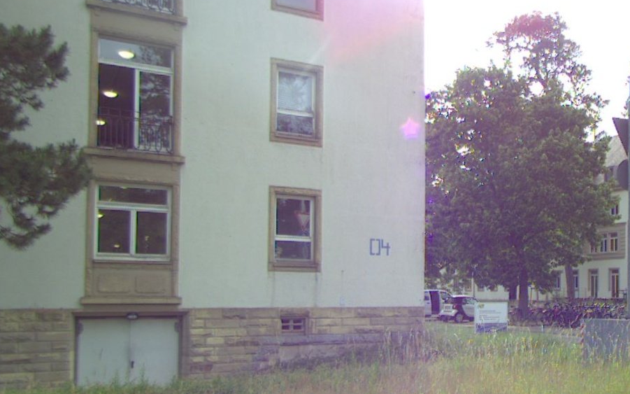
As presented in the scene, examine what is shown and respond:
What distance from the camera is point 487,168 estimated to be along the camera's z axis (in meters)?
35.4

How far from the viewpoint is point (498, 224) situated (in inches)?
1238

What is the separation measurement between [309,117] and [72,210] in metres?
6.69

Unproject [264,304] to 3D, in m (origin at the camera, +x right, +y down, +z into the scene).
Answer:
(-1.34, 2.82, 19.18)

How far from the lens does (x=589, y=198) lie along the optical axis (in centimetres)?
3121

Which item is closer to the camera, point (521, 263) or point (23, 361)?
point (23, 361)

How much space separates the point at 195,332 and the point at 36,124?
19.8 ft

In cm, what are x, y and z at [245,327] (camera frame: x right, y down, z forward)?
(-182, 341, 1890)

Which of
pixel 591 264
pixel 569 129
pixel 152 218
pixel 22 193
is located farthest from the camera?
pixel 591 264

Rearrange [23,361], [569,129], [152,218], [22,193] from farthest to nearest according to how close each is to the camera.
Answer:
[569,129] > [152,218] > [23,361] > [22,193]

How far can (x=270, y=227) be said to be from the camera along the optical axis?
19.5 metres

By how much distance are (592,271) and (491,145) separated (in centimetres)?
4012

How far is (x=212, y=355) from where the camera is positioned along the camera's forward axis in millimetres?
18476

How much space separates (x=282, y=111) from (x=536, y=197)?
1650 cm

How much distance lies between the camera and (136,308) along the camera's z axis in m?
18.2

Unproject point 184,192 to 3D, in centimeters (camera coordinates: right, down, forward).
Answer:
(-327, -7, 1876)

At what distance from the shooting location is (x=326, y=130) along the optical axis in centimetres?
2038

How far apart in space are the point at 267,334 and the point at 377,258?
3943 millimetres

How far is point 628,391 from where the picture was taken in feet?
27.3

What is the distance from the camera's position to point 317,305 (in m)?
19.7

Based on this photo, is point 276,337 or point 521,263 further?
point 521,263

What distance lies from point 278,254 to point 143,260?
3.58 metres

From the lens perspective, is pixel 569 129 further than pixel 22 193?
Yes
